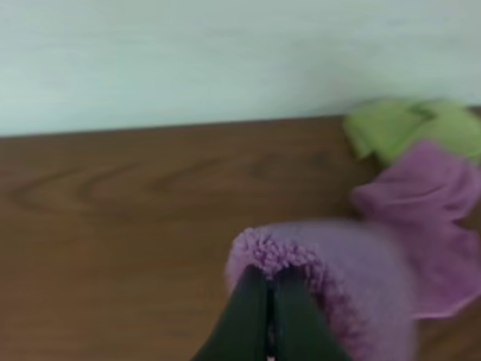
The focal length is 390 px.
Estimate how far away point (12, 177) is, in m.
0.547
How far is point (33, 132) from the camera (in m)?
0.596
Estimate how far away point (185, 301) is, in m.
0.449
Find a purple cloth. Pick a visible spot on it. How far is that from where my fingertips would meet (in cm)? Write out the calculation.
Where the fingertips would meet: at (264, 293), depth ≈ 9.5 cm
Purple cloth: at (423, 195), depth ≈ 47.2 cm
Forward = object depth - fingertip depth = 47.2 - 9.5 = 37.7 cm
Right of the fingertips ≈ 19.5 cm
Down from the fingertips ≈ 1.9 cm
Total distance = sqrt(forward^2 + right^2 + down^2) = sqrt(37.7^2 + 19.5^2 + 1.9^2) = 42.5 cm
